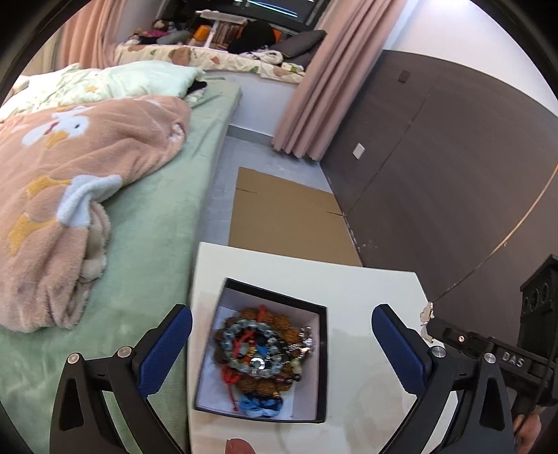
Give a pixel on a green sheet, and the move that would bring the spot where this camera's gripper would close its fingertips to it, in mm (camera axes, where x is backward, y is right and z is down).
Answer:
(157,244), offset (-111, -157, -32)

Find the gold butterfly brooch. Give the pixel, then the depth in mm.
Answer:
(426, 313), 165 mm

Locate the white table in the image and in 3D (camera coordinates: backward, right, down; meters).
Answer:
(366, 297), at (-0.319, 0.138, 0.087)

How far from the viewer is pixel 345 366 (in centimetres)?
23.0

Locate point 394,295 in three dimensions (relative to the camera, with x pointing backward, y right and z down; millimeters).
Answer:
(-346, 207, 96)

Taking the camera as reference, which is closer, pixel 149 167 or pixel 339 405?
pixel 339 405

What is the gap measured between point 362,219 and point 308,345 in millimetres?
1081

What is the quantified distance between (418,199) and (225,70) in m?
1.450

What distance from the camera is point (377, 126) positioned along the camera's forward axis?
108.0cm

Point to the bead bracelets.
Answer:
[244,341]

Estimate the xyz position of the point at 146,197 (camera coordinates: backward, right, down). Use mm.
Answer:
(-281, -208, -71)

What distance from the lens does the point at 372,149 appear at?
3.660 feet

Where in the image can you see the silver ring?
(257,363)

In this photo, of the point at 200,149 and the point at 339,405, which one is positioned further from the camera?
the point at 200,149

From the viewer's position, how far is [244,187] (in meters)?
1.148

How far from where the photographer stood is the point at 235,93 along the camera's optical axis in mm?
920

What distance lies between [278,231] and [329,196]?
1.976ft

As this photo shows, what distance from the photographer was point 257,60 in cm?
111.7

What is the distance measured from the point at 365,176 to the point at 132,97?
120.5 cm

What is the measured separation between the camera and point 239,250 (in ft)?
0.935

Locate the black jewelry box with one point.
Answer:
(279, 296)

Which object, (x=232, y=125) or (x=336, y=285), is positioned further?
(x=232, y=125)

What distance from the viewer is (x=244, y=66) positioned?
1.104 meters
